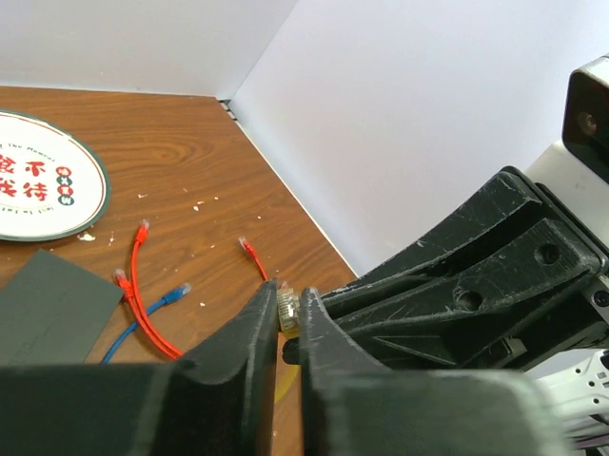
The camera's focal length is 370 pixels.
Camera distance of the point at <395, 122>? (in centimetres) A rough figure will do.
Maybe 75cm.

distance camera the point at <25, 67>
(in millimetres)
The point at <25, 67> sits about 521mm away.

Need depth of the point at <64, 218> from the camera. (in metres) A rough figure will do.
The point at <64, 218> sits about 0.45m away.

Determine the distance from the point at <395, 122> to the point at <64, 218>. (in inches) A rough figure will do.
Around 24in, point to point.

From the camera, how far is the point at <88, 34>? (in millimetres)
Approximately 542mm.

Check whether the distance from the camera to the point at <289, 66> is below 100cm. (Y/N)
Y

